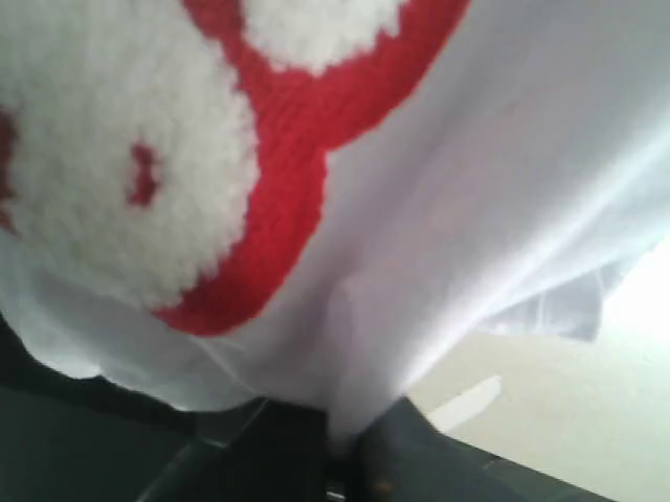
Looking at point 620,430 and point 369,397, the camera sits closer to point 369,397.
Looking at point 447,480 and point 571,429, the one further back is point 571,429.
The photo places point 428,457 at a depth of 3 inches.
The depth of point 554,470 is 10 inches.
